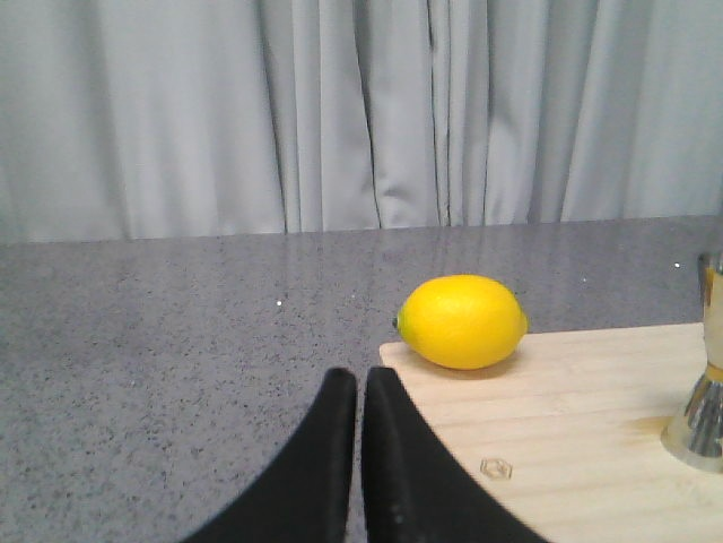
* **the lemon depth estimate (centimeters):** 36.5
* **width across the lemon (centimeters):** 6.3
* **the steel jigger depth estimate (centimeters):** 31.5
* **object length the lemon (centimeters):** 9.0
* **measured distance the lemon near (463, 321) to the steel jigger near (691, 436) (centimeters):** 14.0
